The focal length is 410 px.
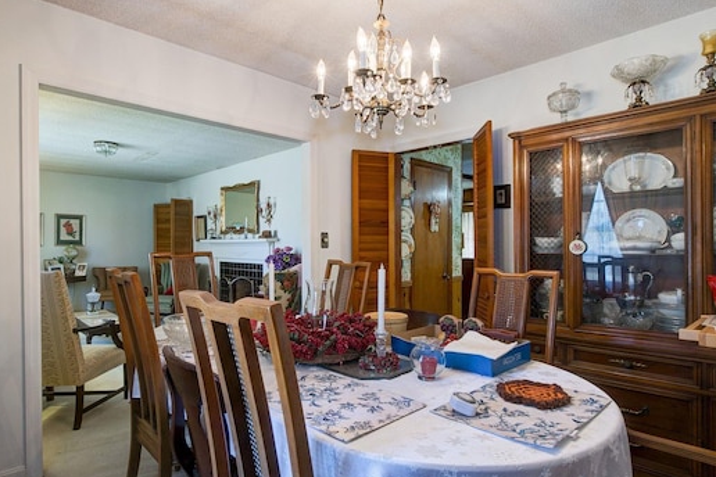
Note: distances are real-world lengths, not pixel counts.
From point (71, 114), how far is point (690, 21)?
4574 mm

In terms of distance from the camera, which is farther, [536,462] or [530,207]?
[530,207]

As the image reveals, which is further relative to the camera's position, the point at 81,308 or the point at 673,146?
the point at 81,308

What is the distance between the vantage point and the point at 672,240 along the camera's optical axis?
2.33 metres

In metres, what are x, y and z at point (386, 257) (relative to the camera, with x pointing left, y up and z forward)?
(-0.25, -0.17, 3.68)

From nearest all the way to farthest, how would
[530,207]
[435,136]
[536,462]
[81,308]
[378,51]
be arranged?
[536,462] < [378,51] < [530,207] < [435,136] < [81,308]

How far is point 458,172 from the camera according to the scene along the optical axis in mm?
5001

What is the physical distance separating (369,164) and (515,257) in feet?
4.90

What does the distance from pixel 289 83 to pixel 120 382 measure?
3.00m

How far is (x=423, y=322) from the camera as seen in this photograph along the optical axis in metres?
2.36

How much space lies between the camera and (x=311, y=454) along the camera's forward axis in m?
0.95

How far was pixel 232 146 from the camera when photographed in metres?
4.72

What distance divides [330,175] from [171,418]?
246cm

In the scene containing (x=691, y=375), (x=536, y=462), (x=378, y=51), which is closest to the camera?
(x=536, y=462)

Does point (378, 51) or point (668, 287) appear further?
point (668, 287)

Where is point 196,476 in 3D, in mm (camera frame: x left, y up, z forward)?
(551, -808, 1370)

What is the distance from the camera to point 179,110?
260 centimetres

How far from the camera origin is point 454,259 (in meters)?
4.97

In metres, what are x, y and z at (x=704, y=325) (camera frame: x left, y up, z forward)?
(-1.28, -0.32, 1.59)

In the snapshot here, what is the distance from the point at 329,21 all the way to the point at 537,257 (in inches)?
77.4

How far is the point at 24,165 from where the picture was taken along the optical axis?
6.67 ft

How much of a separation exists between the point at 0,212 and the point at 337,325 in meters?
1.80

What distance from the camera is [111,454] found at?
2.34 metres
